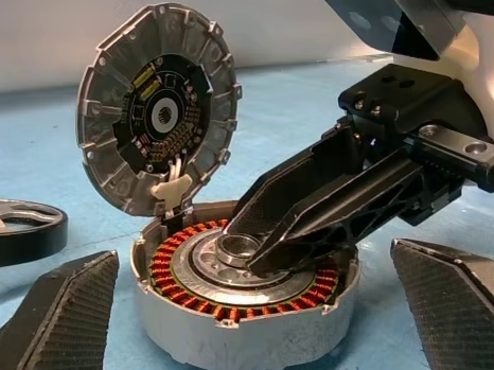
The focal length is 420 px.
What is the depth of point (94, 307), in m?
0.089
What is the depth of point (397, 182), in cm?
15.2
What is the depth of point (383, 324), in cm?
17.7
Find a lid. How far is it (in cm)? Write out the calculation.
Position in the image: (159, 91)
Edge pixels: (139, 216), (174, 4)
Size in pixels = sqrt((174 - 139)^2 + (216 - 4)^2) = 215 px
Actual size: about 9.1 cm
Distance = focal length * actual size / size in pixels = 420 * 9.1 / 215 = 17.8 cm
